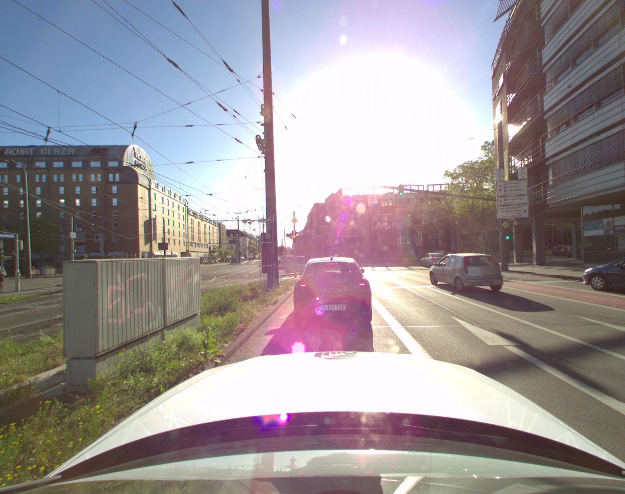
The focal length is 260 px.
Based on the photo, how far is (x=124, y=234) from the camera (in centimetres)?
6306

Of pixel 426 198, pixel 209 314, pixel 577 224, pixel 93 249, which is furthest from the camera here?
pixel 426 198

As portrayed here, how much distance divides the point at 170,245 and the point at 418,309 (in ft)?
279

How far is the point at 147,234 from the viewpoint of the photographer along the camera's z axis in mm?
67066

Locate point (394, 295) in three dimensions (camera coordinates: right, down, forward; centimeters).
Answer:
(298, 172, 928)

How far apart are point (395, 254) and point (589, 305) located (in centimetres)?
6519

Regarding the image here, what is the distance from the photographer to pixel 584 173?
47.0 feet

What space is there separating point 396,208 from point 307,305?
72380 millimetres

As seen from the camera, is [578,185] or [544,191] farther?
[544,191]

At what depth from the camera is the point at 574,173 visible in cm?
1523

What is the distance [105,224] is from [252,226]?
1698 inches

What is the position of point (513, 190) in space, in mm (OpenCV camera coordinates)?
(15289, -4272, 18984)

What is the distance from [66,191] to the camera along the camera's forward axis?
209 feet

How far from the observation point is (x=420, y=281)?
13.3 meters

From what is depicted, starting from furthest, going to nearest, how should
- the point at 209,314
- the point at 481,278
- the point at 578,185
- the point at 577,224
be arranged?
the point at 577,224
the point at 578,185
the point at 481,278
the point at 209,314

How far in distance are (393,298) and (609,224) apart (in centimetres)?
1742

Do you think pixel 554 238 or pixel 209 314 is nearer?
pixel 209 314

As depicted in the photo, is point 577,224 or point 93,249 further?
point 93,249

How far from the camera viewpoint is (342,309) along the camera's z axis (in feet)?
17.4

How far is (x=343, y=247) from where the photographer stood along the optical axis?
2930 inches

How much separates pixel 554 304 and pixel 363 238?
69.5 meters

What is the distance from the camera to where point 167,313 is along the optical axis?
14.5 ft

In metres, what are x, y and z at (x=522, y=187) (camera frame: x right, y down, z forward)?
(15.92, -4.41, 18.81)
